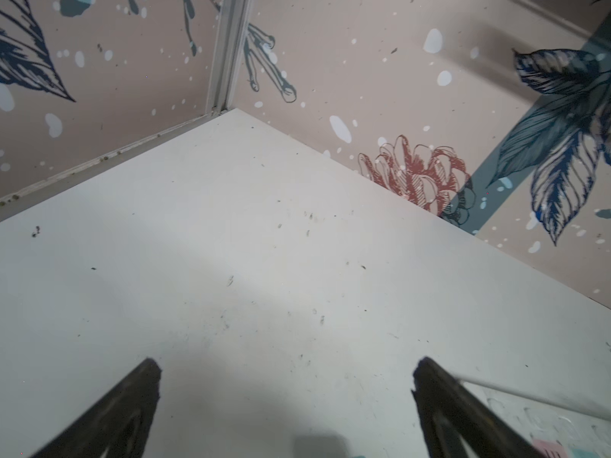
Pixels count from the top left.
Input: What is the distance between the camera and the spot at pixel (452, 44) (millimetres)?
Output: 455
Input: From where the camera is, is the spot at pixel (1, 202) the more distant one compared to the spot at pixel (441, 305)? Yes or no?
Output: no
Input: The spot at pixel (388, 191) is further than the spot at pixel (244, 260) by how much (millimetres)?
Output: 277
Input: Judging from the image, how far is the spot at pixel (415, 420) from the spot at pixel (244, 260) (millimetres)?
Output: 206
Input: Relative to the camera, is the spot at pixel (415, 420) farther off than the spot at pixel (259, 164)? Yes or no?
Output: no
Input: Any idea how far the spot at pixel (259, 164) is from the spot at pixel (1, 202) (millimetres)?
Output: 309
